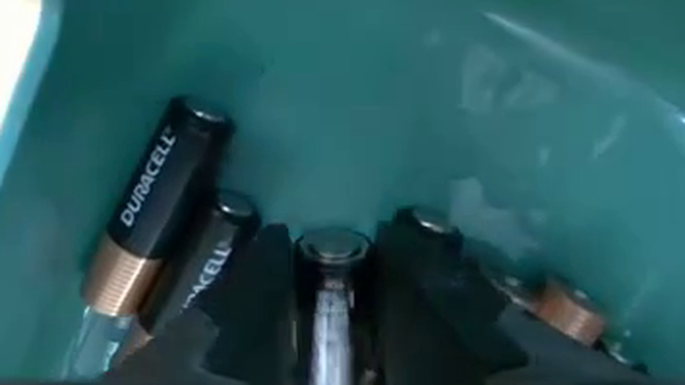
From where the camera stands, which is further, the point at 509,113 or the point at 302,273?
the point at 509,113

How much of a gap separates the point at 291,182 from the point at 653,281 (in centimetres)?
7.8

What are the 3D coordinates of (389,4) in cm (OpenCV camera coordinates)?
(0.9, -3.6, 12.0)

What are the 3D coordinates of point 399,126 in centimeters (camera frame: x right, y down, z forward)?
(1.1, -1.3, 12.9)

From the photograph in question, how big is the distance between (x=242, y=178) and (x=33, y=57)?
0.201 feet

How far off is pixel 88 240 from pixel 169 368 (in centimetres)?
7.4

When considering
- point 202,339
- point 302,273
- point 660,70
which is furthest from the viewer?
point 660,70

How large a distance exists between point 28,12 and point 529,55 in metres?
0.10

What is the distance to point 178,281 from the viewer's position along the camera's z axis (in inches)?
5.11

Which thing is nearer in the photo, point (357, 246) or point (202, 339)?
point (202, 339)

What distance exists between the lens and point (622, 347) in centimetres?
14.4

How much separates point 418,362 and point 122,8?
0.07 meters

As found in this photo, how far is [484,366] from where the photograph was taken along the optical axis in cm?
6.8

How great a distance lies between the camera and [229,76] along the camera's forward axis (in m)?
0.12

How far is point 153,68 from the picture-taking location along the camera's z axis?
0.11m

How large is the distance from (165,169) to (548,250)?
8.1 centimetres

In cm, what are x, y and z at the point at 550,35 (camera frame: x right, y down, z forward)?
(3.9, -3.0, 12.3)

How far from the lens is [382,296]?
4.08 inches

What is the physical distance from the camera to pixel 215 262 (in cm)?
12.7

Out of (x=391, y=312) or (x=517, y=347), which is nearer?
(x=517, y=347)

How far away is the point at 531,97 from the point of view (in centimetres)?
12.7

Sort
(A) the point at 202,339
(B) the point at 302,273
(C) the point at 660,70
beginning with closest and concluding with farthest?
(A) the point at 202,339
(B) the point at 302,273
(C) the point at 660,70

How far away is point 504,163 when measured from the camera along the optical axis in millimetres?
131
